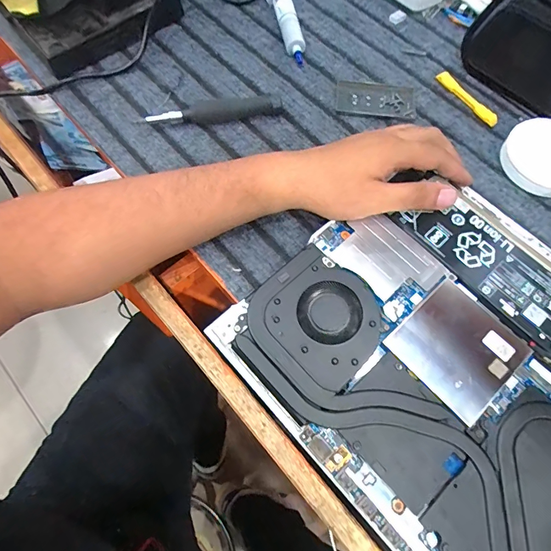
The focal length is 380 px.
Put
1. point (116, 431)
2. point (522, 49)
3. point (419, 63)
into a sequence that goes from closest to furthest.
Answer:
point (522, 49) < point (419, 63) < point (116, 431)

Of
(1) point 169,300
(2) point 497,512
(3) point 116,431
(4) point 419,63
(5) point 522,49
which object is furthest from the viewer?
(3) point 116,431

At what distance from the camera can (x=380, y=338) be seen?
0.28 metres

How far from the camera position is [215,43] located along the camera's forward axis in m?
0.42

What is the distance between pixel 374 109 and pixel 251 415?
0.32 m

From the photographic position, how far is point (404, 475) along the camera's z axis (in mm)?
245

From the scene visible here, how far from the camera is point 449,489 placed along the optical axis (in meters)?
0.24

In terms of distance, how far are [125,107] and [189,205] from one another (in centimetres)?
18.9

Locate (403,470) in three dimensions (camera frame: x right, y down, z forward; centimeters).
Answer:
(8.3, 12.6, 24.7)

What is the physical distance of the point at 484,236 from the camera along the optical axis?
311mm

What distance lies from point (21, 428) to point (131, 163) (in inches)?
39.10

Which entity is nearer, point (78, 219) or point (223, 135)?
point (78, 219)

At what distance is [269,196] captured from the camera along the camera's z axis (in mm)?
296

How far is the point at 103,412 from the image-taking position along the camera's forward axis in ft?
1.57

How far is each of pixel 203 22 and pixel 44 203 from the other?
29.9 cm

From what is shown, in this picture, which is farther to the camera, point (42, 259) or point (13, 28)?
point (13, 28)

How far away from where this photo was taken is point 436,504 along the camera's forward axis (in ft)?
0.79

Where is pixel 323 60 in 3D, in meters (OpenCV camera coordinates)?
(0.052, -0.235, 0.416)

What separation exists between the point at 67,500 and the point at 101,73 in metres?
0.47

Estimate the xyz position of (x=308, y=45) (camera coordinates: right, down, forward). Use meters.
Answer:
(0.036, -0.253, 0.418)

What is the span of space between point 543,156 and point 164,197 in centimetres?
34.4

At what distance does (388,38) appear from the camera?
1.406 ft

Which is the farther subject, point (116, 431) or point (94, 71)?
point (116, 431)
